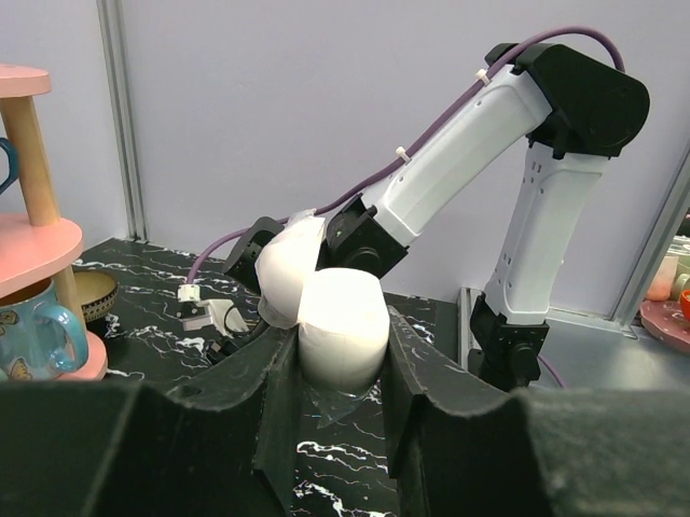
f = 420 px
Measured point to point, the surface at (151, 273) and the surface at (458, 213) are 23 inches apart.
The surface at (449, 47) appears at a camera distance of 27 inches.
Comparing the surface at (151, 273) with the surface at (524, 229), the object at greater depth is the surface at (151, 273).
